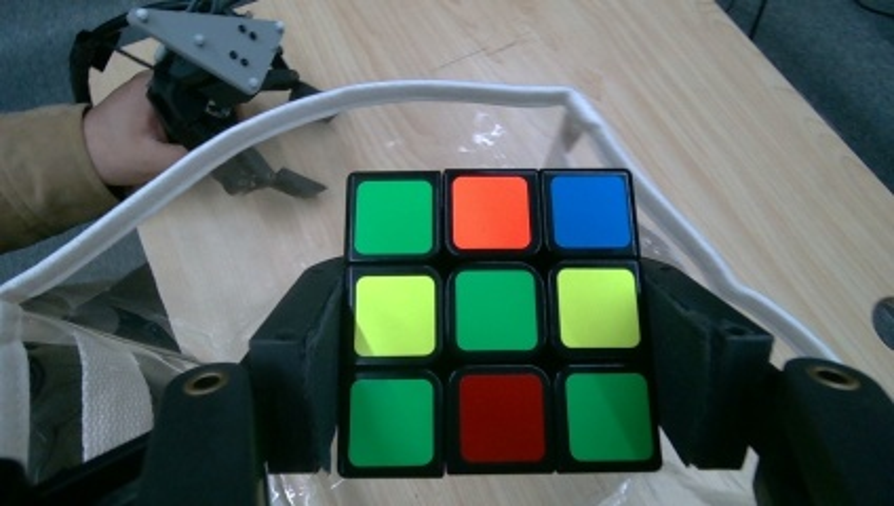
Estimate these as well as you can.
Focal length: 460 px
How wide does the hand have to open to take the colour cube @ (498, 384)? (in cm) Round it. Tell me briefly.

Around 6 cm, I'd say.

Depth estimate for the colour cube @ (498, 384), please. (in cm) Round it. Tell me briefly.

8 cm from the camera.

